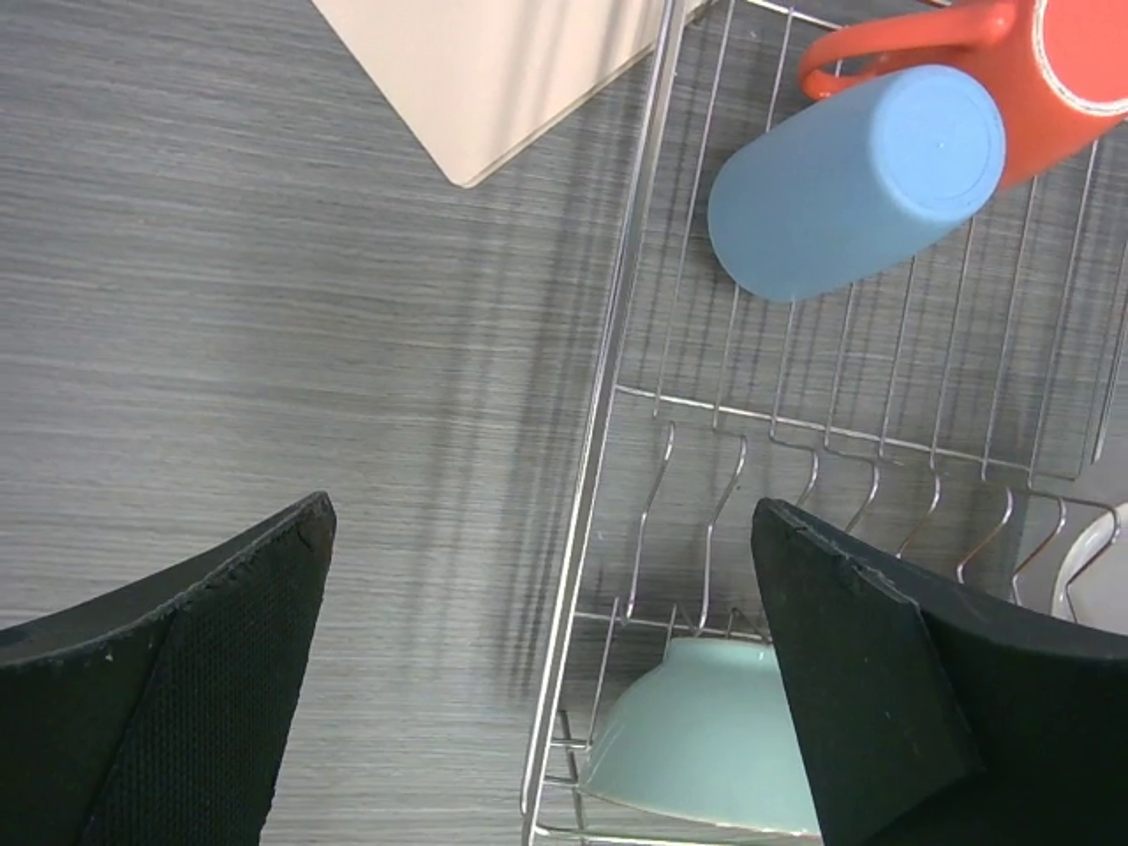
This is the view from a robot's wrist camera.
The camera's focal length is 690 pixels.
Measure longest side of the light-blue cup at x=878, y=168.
0.12 metres
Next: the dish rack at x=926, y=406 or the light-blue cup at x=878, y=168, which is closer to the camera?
the light-blue cup
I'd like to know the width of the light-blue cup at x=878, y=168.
0.06 metres
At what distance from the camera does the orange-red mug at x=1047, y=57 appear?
0.23 metres
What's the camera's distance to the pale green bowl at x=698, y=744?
0.25 metres
